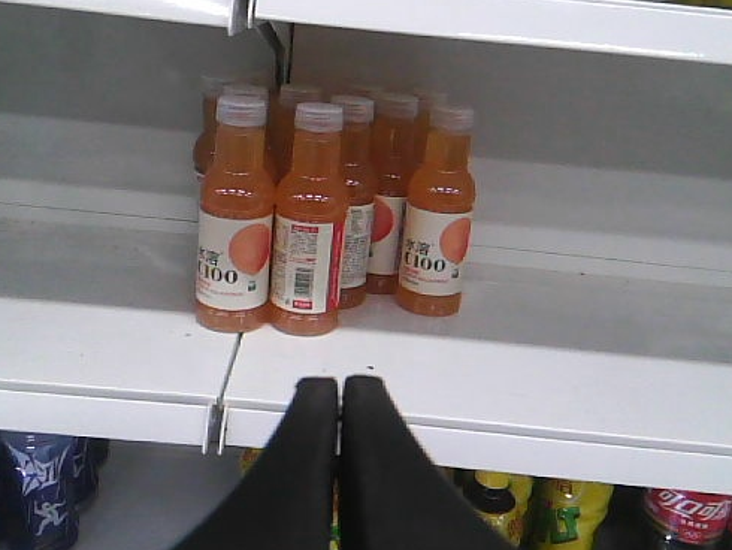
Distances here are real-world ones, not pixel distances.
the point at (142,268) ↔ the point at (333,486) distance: 27.3 in
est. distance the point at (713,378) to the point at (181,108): 23.4 in
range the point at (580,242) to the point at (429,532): 32.9 in
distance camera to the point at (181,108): 31.8 in
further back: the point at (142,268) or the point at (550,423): the point at (142,268)
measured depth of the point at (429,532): 3.0 in
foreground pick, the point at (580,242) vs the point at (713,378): the point at (713,378)
